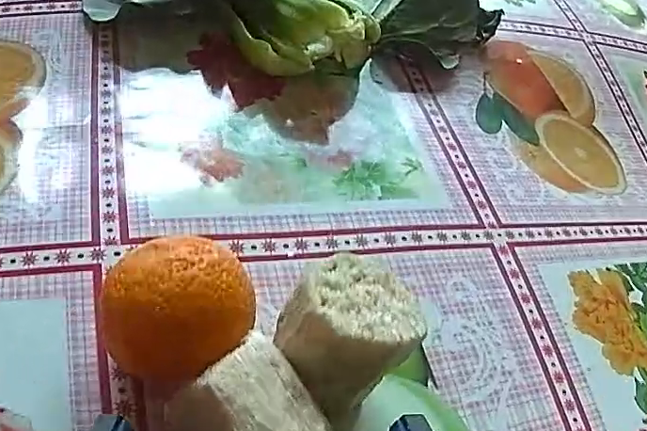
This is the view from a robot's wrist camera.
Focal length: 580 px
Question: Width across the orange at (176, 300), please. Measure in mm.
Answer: About 35 millimetres.

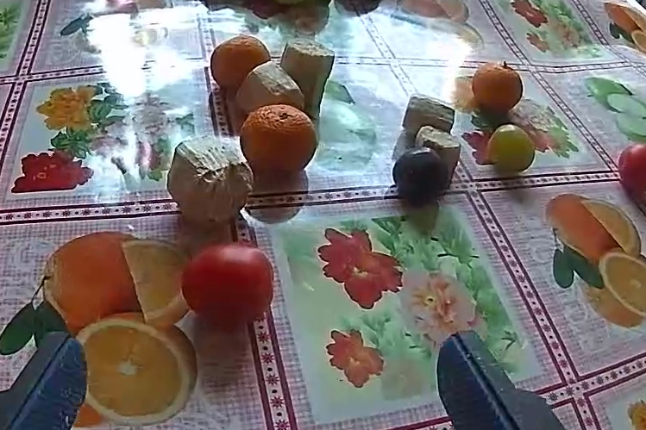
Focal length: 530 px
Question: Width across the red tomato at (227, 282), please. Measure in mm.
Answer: About 34 millimetres.

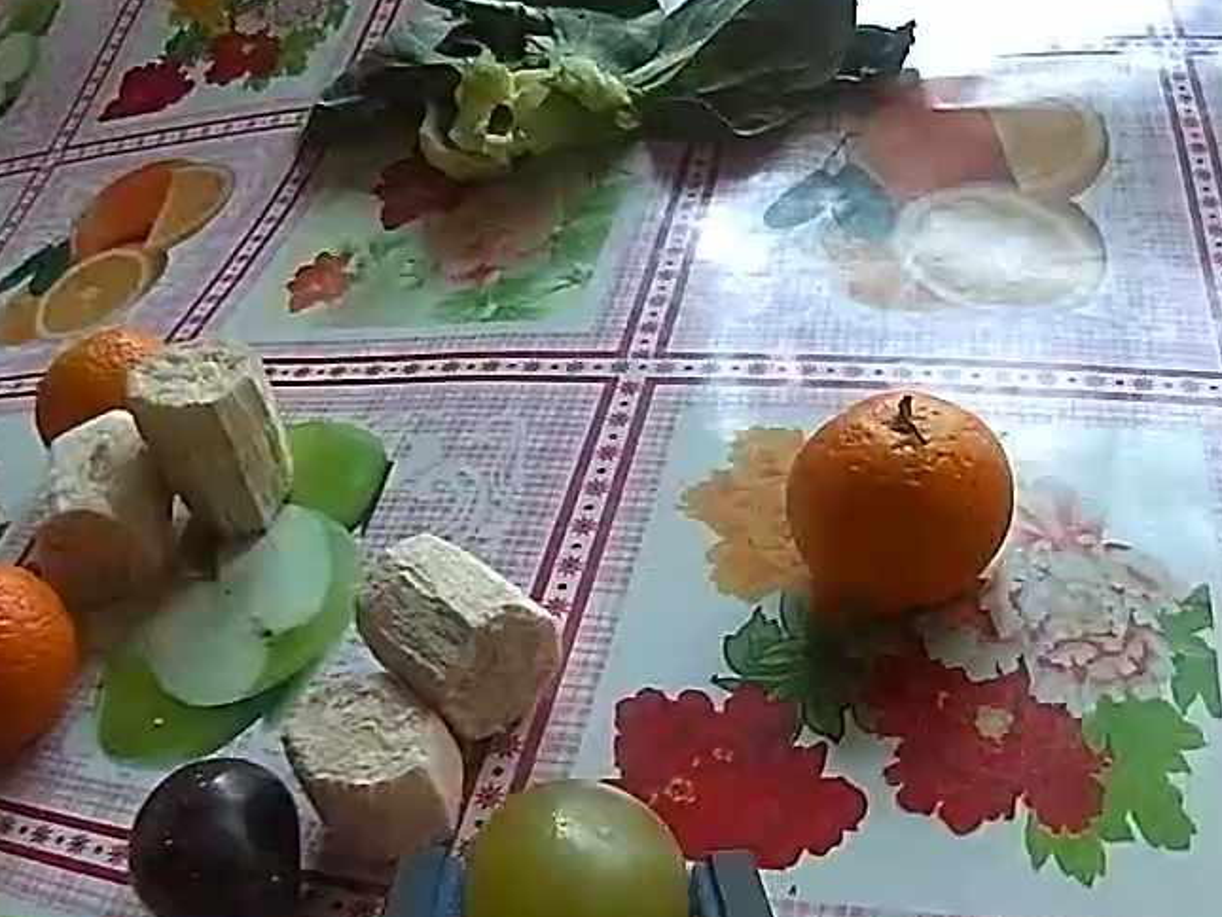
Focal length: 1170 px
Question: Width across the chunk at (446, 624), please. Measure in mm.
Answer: About 21 millimetres.

